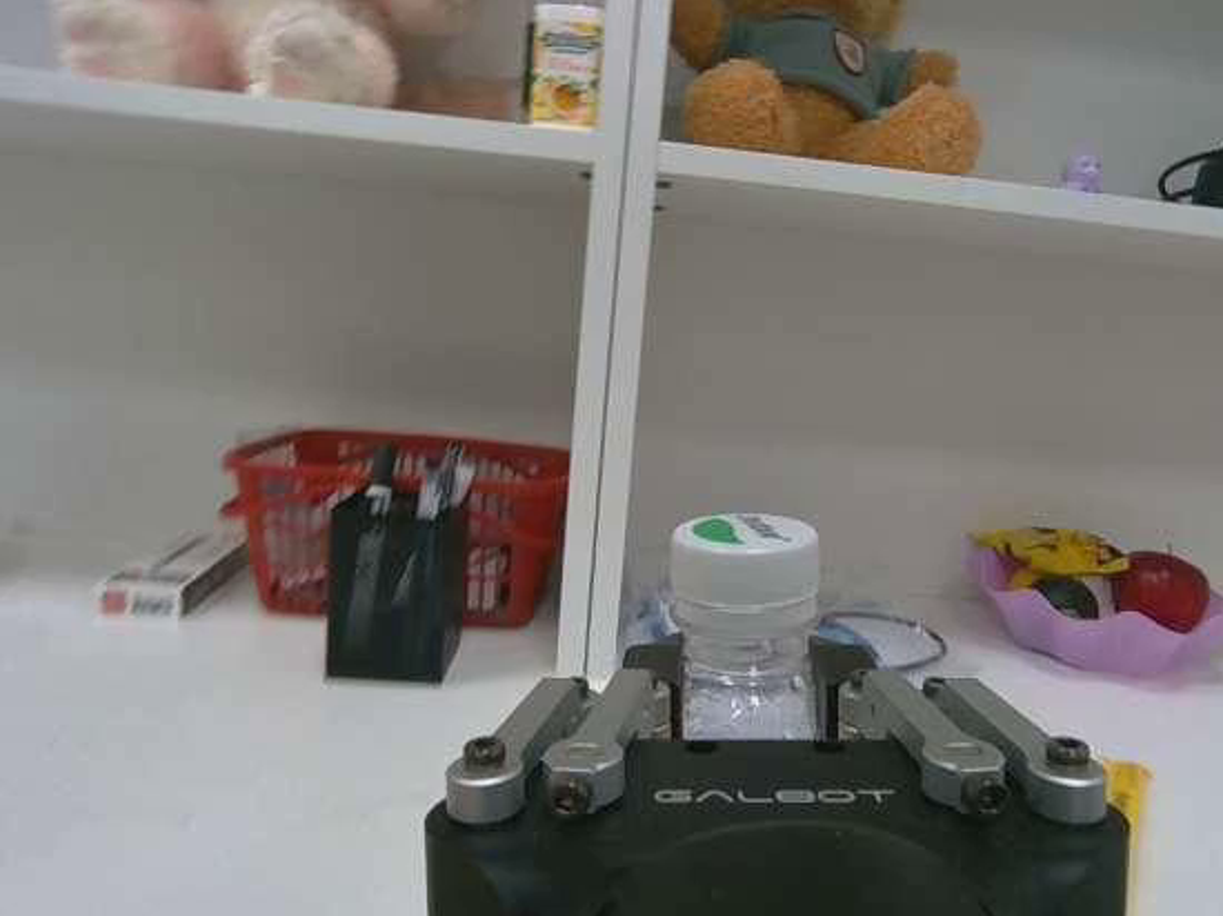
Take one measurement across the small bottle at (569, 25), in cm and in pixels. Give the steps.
True size ≈ 4.4 cm
Opposite edges: (533, 23), (604, 28)
Apparent size = sqrt((604 - 533)^2 + (28 - 23)^2) = 71 px
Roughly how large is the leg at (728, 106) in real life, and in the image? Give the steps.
True size ≈ 6.7 cm
Opposite edges: (685, 106), (792, 106)
Apparent size = 792 - 685 = 107 px
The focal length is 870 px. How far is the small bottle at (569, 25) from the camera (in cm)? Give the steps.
Distance from the camera = focal length * true size / apparent size = 870 * 4.4 / 71 = 53.9 cm
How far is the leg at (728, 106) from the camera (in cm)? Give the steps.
Distance from the camera = focal length * true size / apparent size = 870 * 6.7 / 107 = 54.5 cm
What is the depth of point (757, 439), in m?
0.802
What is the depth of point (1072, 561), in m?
0.734
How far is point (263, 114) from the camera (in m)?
0.502
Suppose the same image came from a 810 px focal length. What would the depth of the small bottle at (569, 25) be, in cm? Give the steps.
Distance from the camera = focal length * true size / apparent size = 810 * 4.4 / 71 = 50.2 cm
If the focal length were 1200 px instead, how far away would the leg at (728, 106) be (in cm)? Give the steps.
Distance from the camera = focal length * true size / apparent size = 1200 * 6.7 / 107 = 75.1 cm
